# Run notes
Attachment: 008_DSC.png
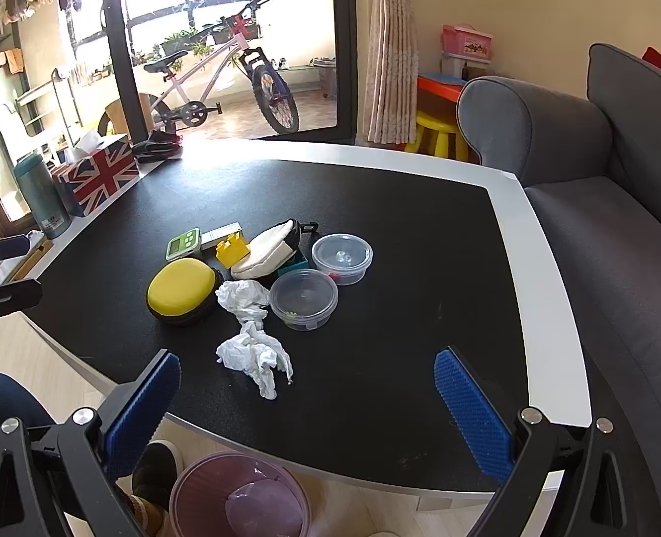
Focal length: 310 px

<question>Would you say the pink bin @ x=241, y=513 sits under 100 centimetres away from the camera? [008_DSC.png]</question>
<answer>yes</answer>
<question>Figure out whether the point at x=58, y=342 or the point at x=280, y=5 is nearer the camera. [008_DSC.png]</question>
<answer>the point at x=58, y=342</answer>
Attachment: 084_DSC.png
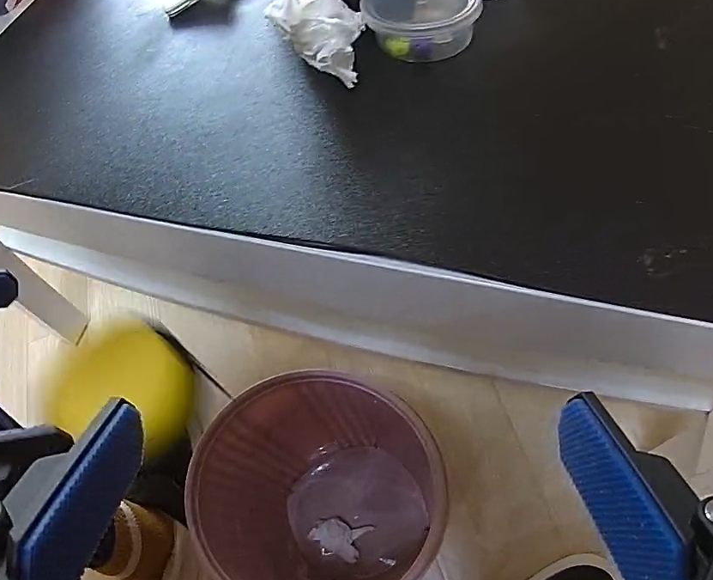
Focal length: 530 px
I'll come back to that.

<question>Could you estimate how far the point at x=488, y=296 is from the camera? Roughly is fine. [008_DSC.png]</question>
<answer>29 centimetres</answer>
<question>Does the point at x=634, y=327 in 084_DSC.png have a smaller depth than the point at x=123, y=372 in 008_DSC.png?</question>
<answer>yes</answer>
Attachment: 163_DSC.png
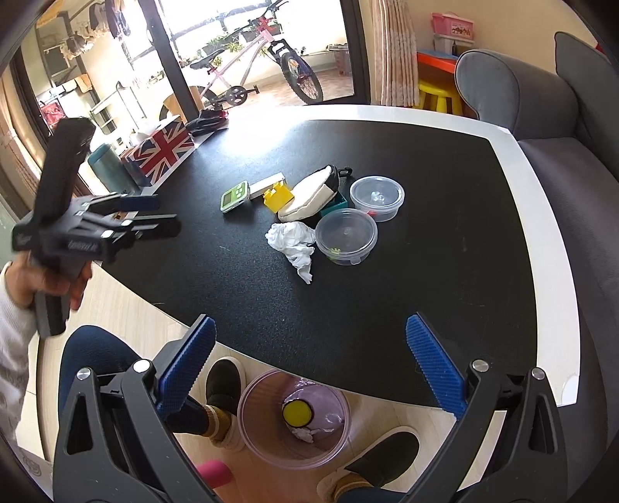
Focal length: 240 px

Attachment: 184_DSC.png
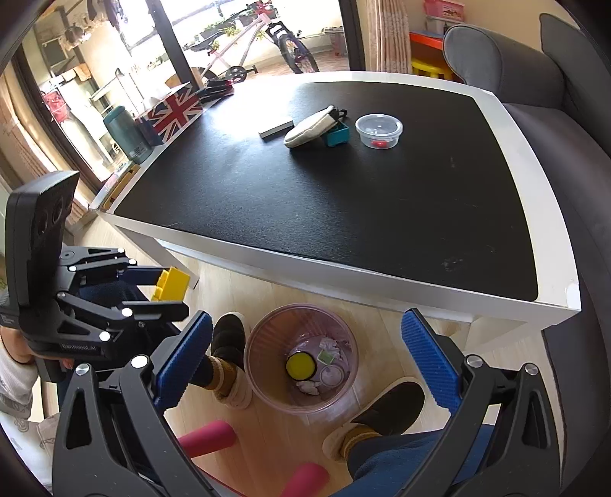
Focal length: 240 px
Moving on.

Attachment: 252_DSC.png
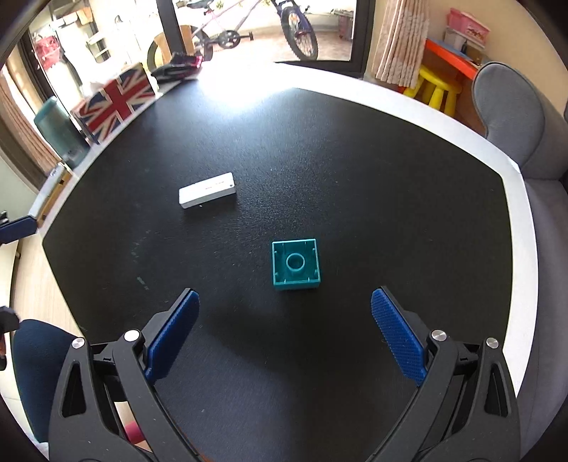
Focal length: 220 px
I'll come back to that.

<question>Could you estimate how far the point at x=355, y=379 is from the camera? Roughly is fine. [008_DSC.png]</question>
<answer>23 centimetres</answer>
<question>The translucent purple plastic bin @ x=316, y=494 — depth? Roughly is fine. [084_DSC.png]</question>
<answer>57 centimetres</answer>
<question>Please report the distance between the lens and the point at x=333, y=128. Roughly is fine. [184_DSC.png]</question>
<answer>27 centimetres</answer>
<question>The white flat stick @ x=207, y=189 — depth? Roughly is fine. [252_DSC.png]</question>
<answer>20 centimetres</answer>
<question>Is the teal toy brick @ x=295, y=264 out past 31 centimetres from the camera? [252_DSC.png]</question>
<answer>no</answer>
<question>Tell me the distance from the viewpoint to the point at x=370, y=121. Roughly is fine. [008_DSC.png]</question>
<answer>136 centimetres</answer>
